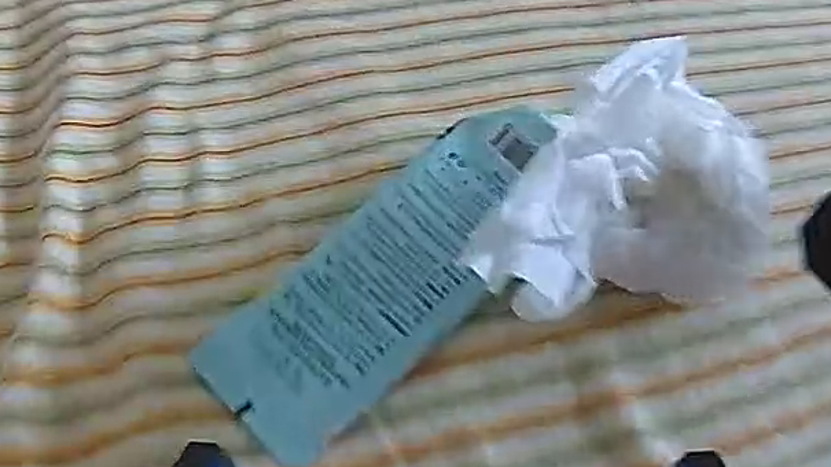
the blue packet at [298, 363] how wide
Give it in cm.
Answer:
Roughly 3.5 centimeters.
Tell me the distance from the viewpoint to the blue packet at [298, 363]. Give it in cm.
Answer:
It's about 17.9 centimeters away.
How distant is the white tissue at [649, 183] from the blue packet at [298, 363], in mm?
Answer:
About 84 millimeters.
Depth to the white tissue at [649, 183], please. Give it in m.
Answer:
I'd say 0.177 meters.
